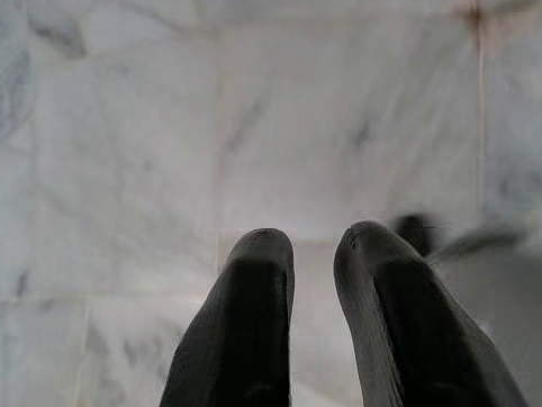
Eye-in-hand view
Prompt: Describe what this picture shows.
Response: Two dark gripper fingers reach in from the bottom over a pale, grey-veined tiled surface, with a blurry dark shape just to the right of the fingers.

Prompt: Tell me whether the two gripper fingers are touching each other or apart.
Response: The two fingers are apart, with a gap between them.

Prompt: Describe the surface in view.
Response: It is a whitish marble-look tiled surface with grey veining and visible seams.

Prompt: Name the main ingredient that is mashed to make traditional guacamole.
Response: Avocado

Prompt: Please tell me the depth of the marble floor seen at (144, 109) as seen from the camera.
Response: Approximately 709 millimeters

